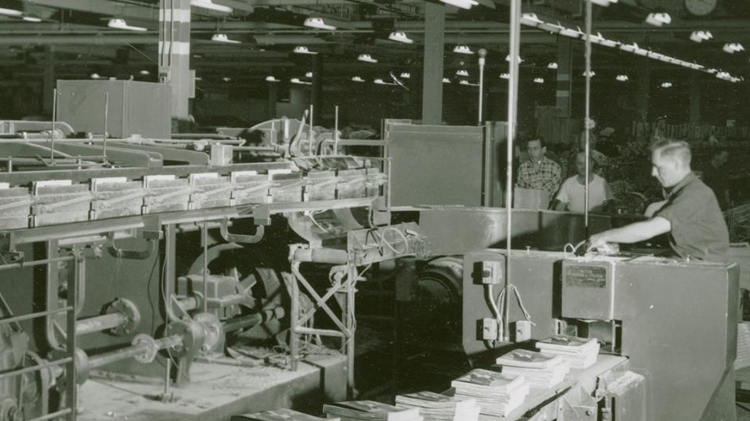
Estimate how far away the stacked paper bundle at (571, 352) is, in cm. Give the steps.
Edges: (535, 345), (599, 353)
Actual size ≈ 35.7 cm
Size in pixels = sqrt((599 - 535)^2 + (353 - 345)^2) = 64 px
Focal length ≈ 1090 px
Distance = focal length * actual size / size in pixels = 1090 * 35.7 / 64 = 608.0 cm
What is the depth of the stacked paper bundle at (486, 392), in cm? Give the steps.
Edges: (451, 384), (526, 399)
Actual size ≈ 34.7 cm
Size in pixels = sqrt((526 - 451)^2 + (399 - 384)^2) = 76 px
Distance = focal length * actual size / size in pixels = 1090 * 34.7 / 76 = 497.7 cm
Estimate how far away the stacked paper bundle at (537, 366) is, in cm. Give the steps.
Edges: (495, 360), (565, 377)
Actual size ≈ 36.5 cm
Size in pixels = sqrt((565 - 495)^2 + (377 - 360)^2) = 72 px
Distance = focal length * actual size / size in pixels = 1090 * 36.5 / 72 = 552.6 cm
